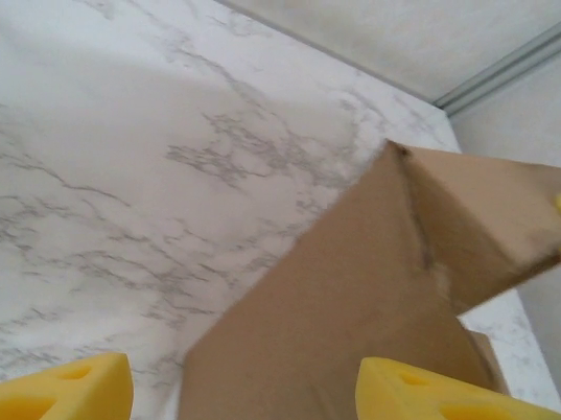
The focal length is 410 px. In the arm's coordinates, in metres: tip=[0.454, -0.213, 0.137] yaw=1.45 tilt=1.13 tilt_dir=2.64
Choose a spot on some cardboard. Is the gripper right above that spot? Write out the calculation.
Cardboard: at (437, 230)
Going straight down, the gripper lands at: (74, 414)
Offset right in the image ≈ 0.048 m
Offset up in the image ≈ 0.043 m
Image right, in the arm's axes = (cos(yaw), sin(yaw)) = (cos(1.45), sin(1.45)) = (0.121, 0.993)
Image up, in the arm's axes = (-sin(yaw), cos(yaw)) = (-0.993, 0.121)
Move = offset right × image right + offset up × image up = 0.048 × (0.121, 0.993) + 0.043 × (-0.993, 0.121) = (-0.037, 0.053) m
New position = tip + move = (0.454, -0.213) + (-0.037, 0.053) = (0.417, -0.160) m
Length of the move = √((-0.037)² + 0.053²) = 0.065 m
Lined up (within 0.02 m)? 0.065 ≥ 0.02, so no
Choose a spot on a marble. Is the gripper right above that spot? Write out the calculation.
Marble: at (119, 157)
Going straight down, the gripper lands at: (74, 414)
Offset right in the image ≈ -0.003 m
Offset up in the image ≈ 0.143 m
Image right, in the arm's axes = (cos(yaw), sin(yaw)) = (cos(1.45), sin(1.45)) = (0.121, 0.993)
Image up, in the arm's axes = (-sin(yaw), cos(yaw)) = (-0.993, 0.121)
Move = offset right × image right + offset up × image up = -0.003 × (0.121, 0.993) + 0.143 × (-0.993, 0.121) = (-0.142, 0.014) m
New position = tip + move = (0.454, -0.213) + (-0.142, 0.014) = (0.312, -0.199) m
Length of the move = √((-0.142)² + 0.014²) = 0.143 m
Lined up (within 0.02 m)? 0.143 ≥ 0.02, so no
